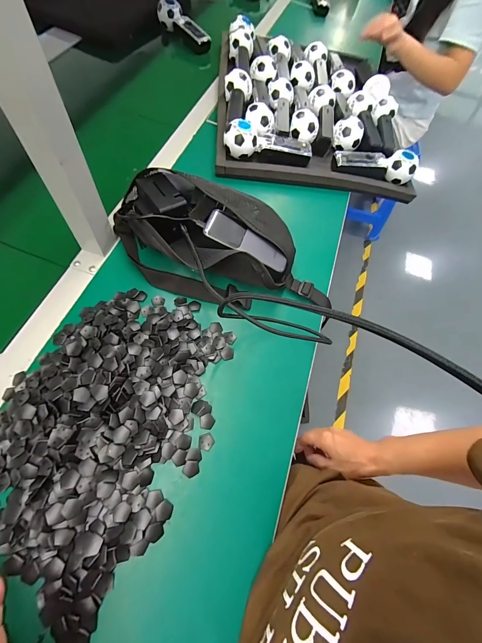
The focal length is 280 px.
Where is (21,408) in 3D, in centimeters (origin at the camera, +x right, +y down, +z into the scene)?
(-24.9, 9.9, 32.0)

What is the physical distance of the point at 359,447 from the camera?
395mm

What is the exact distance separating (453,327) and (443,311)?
0.201 feet

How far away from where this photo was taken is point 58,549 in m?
0.28

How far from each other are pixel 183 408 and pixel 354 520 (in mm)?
213

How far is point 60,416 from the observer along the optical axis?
0.32 metres

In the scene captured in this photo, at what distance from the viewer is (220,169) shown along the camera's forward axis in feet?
1.77

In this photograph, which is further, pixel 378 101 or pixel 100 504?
pixel 378 101

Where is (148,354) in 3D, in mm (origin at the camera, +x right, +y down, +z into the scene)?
(-122, 43, 372)

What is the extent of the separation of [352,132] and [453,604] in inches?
27.52

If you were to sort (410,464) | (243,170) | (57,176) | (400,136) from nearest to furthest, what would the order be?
(57,176), (410,464), (243,170), (400,136)

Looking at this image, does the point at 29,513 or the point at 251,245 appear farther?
the point at 251,245

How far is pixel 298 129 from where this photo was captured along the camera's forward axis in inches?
22.54

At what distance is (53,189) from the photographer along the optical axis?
13.15 inches

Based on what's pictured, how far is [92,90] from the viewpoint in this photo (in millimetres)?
698

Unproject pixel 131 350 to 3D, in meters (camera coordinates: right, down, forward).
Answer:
(-0.142, 0.037, 0.367)

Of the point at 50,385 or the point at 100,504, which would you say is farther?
the point at 50,385

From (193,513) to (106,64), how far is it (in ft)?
3.23

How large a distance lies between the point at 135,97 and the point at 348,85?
1.705 feet

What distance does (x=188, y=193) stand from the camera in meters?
0.48

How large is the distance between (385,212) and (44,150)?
1.56 metres

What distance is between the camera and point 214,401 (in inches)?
14.46

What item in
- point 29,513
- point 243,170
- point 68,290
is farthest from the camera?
point 243,170
